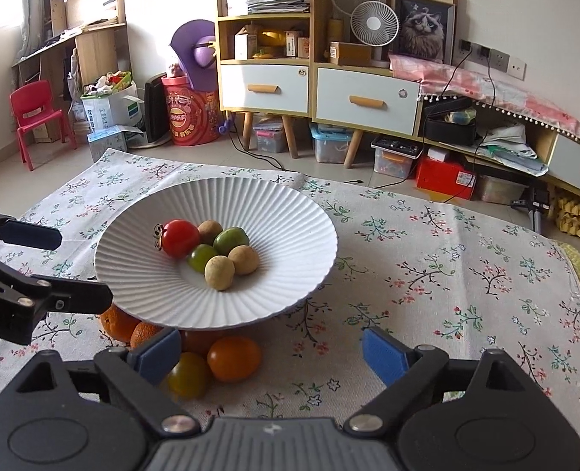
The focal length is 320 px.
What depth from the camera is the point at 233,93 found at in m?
1.178

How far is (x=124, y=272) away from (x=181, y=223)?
68mm

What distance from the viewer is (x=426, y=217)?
1.196ft

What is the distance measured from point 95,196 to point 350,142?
0.986 m

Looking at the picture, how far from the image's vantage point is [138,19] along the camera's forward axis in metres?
1.331

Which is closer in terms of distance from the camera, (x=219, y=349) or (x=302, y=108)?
(x=219, y=349)

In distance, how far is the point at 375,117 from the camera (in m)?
1.053

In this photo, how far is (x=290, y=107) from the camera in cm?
114.4

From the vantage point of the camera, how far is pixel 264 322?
241 mm

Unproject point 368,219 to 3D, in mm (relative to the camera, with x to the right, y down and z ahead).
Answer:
(90, -18, 356)

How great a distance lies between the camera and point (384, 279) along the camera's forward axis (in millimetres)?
282

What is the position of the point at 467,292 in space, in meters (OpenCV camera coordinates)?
(0.169, 0.051, 0.265)

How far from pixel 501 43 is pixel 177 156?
1.489 meters

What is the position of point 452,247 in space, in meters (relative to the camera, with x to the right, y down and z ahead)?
(0.178, 0.011, 0.316)

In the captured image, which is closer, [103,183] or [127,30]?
[103,183]

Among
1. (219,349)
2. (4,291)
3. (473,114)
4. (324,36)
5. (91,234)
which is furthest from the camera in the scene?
(324,36)

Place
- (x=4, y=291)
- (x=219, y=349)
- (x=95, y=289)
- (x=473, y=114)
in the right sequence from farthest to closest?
(x=473, y=114) > (x=219, y=349) > (x=95, y=289) > (x=4, y=291)

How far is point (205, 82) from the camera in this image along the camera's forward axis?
4.041 ft

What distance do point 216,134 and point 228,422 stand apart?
60.29 inches

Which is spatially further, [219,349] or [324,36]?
[324,36]

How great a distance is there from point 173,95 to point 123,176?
1.026 metres

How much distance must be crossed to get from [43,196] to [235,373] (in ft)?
4.636

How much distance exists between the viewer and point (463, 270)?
28.8cm
